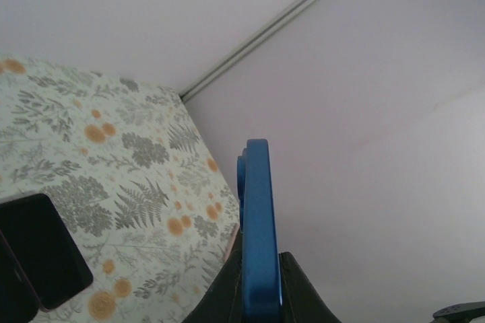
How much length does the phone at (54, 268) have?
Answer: The length of the phone at (54, 268) is about 14.4 centimeters.
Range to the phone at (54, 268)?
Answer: Relative to the camera, the phone at (54, 268) sits at a depth of 37.1 centimeters.
